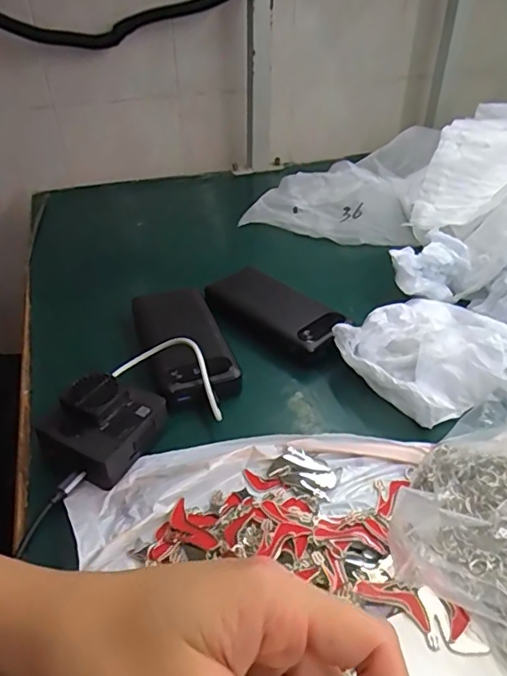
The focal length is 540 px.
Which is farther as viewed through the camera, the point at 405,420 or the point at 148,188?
the point at 148,188

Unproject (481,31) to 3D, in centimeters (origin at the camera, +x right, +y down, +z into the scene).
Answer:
(40.7, -54.6, 96.2)

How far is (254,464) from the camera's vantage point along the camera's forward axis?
0.418 m

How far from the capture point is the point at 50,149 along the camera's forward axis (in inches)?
37.64

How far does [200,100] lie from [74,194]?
11.46 inches

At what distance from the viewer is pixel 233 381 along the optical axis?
0.483 metres

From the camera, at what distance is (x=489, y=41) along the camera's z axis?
0.982 m

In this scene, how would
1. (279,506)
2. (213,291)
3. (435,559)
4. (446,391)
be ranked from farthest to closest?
(213,291), (446,391), (279,506), (435,559)

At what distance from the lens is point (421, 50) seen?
94.3 centimetres

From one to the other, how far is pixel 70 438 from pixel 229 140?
2.595ft

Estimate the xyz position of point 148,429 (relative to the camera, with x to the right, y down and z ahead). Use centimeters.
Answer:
(-8.2, 7.1, 42.3)

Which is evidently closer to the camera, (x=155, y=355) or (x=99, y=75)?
(x=155, y=355)

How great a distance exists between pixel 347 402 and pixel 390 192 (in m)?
0.373

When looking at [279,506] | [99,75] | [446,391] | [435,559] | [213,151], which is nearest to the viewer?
[435,559]

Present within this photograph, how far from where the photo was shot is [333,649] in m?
0.169

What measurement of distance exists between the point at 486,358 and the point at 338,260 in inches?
12.45

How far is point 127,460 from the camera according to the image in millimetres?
409

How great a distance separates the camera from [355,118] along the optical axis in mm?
1021

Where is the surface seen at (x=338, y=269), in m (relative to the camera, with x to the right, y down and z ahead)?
(0.116, -0.094, 0.735)

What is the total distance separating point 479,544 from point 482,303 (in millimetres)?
266

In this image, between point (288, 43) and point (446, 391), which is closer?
point (446, 391)

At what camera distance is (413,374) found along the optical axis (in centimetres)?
47.0

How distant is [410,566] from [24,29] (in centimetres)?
88.1
